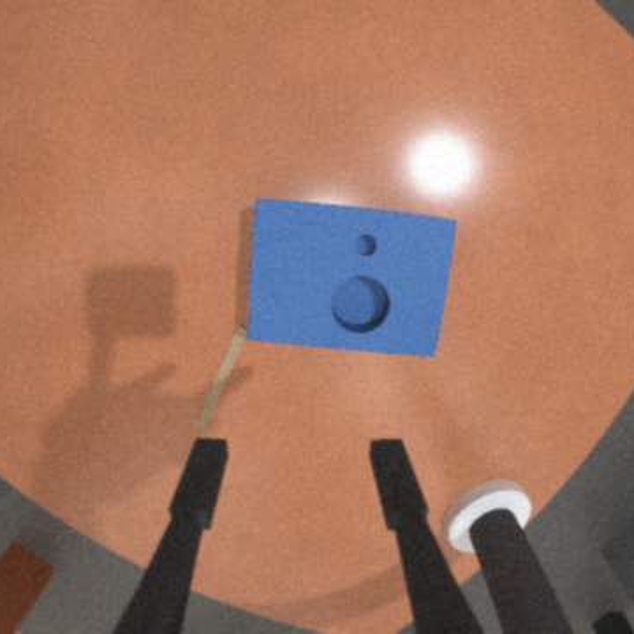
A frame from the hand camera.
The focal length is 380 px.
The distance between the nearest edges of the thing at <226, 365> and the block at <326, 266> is 0.8 cm.
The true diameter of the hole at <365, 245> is 1.3 cm.
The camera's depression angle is 74 degrees.
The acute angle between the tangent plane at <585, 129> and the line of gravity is 90 degrees.
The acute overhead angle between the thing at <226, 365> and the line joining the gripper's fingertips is 65 degrees.
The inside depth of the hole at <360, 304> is 2.0 cm.
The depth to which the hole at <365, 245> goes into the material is 1.2 cm.
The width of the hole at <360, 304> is 3.7 cm.
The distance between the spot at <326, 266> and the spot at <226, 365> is 11.7 cm.
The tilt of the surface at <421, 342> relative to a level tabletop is 0 degrees.
